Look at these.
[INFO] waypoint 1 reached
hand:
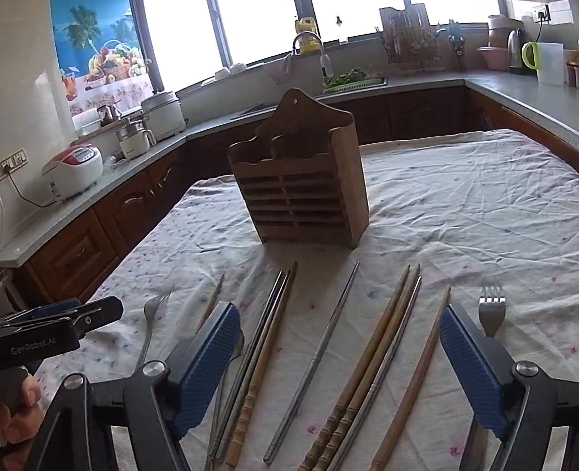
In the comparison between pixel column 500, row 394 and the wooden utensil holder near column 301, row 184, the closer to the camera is pixel column 500, row 394.
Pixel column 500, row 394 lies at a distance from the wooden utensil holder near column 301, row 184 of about 306 mm.
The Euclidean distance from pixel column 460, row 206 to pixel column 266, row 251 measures 265 mm.
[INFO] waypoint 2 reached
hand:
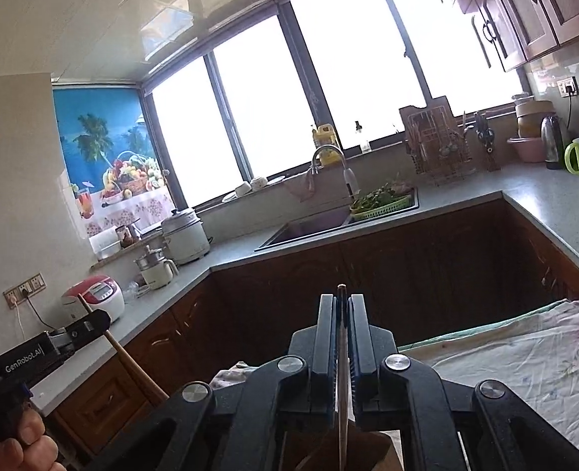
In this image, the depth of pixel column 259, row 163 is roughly 2166 mm.
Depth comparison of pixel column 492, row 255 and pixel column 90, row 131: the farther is pixel column 90, row 131.
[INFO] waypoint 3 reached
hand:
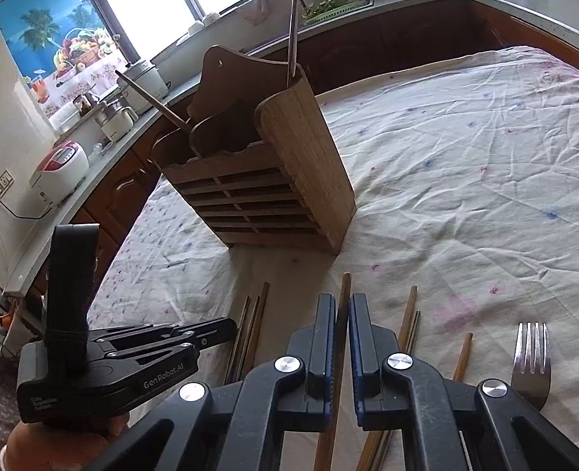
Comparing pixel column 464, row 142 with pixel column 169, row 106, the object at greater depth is pixel column 169, row 106.
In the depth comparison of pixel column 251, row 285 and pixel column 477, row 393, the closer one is pixel column 477, row 393.
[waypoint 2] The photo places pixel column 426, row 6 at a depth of 1383 mm.
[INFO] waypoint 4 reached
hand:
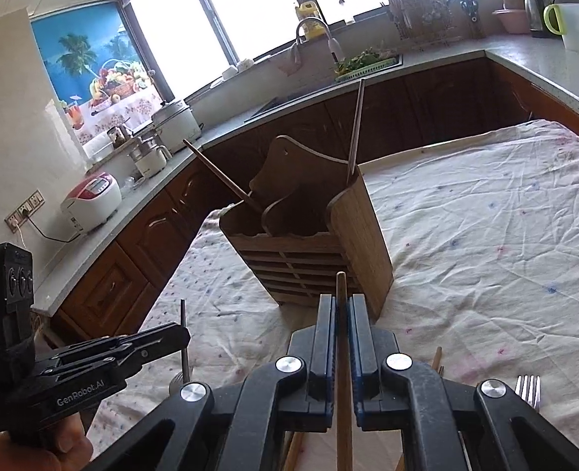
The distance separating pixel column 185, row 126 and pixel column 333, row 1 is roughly 1207 mm.
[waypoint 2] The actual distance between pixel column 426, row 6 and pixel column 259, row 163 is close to 1572 mm.
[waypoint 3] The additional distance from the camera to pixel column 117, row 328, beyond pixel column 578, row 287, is 80 mm.
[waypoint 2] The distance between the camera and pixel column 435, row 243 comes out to 1145 mm.
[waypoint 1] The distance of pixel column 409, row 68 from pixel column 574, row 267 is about 1577 mm.
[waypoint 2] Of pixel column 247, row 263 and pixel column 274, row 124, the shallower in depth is pixel column 247, row 263.
